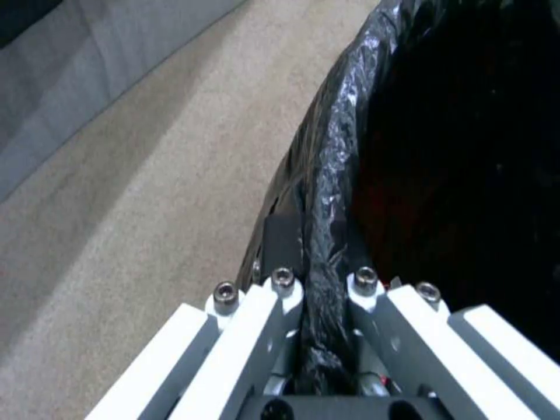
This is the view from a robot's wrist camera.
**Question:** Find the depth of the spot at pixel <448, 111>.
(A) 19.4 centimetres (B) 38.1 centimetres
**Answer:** (A)

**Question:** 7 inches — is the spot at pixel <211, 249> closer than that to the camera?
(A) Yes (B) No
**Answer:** (B)

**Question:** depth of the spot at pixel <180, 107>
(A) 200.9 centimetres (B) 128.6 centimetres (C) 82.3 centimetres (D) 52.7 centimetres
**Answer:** (D)

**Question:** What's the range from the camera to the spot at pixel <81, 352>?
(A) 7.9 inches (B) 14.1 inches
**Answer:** (B)

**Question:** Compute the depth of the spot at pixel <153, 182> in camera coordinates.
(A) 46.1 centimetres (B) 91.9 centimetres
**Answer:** (A)

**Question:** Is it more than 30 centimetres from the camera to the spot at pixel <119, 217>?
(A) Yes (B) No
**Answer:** (A)

